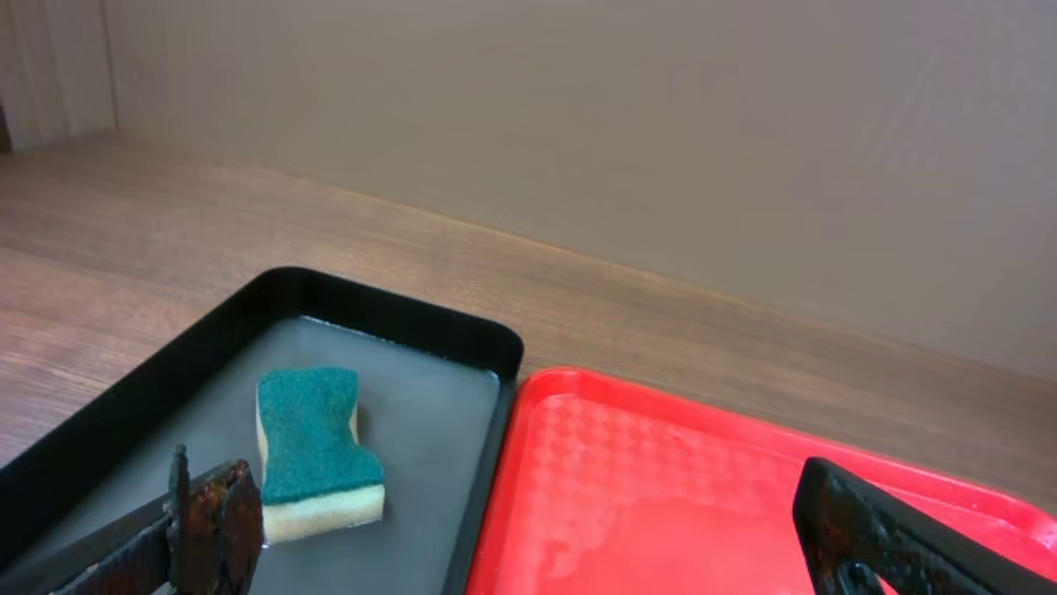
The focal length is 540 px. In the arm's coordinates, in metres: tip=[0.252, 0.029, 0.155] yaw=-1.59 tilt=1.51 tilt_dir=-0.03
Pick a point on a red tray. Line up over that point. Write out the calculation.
Red tray: pixel (639, 506)
Spot straight below the gripper: below the picture
Gap right in the picture: about 0.110 m
Gap up in the picture: about 0.148 m
Picture right, in the arm's axes = (cos(yaw), sin(yaw)) = (cos(-1.59), sin(-1.59)) = (-0.019, -1.000)
Picture up, in the arm's axes = (-sin(yaw), cos(yaw)) = (1.000, -0.019)
Move = gap right * picture right + gap up * picture up = 0.110 * (-0.019, -1.000) + 0.148 * (1.000, -0.019) = (0.146, -0.113) m
New position = tip + move = (0.252, 0.029) + (0.146, -0.113) = (0.398, -0.084) m
Length of the move = sqrt(0.146^2 + (-0.113)^2) = 0.185 m
Lined up before moving (within 0.02 m)? 0.185 >= 0.02, so no
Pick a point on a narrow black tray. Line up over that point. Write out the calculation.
Narrow black tray: pixel (303, 319)
Spot straight below the gripper: below the picture
Gap right in the picture: about -0.128 m
Gap up in the picture: about 0.263 m
Picture right, in the arm's axes = (cos(yaw), sin(yaw)) = (cos(-1.59), sin(-1.59)) = (-0.019, -1.000)
Picture up, in the arm's axes = (-sin(yaw), cos(yaw)) = (1.000, -0.019)
Move = gap right * picture right + gap up * picture up = -0.128 * (-0.019, -1.000) + 0.263 * (1.000, -0.019) = (0.265, 0.123) m
New position = tip + move = (0.252, 0.029) + (0.265, 0.123) = (0.517, 0.152) m
Length of the move = sqrt(0.265^2 + 0.123^2) = 0.292 m
Lined up before moving (within 0.02 m)? 0.292 >= 0.02, so no
